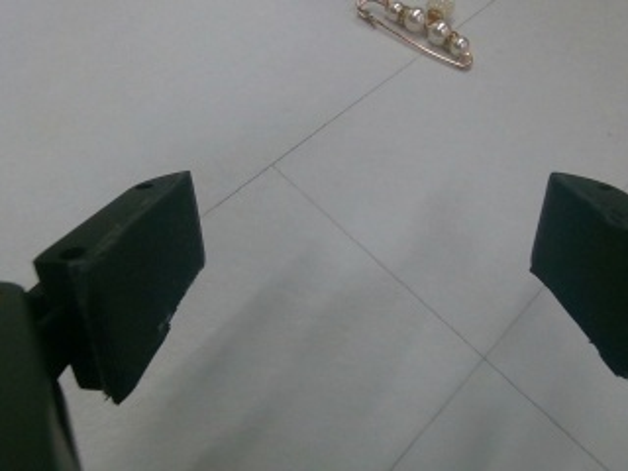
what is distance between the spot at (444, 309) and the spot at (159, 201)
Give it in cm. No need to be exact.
9 cm

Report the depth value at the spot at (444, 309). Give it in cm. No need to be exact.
13 cm

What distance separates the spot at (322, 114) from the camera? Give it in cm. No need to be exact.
16 cm

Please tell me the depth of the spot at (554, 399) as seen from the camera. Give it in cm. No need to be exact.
11 cm

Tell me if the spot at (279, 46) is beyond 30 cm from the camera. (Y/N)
N

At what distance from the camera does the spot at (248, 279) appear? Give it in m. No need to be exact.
0.13 m

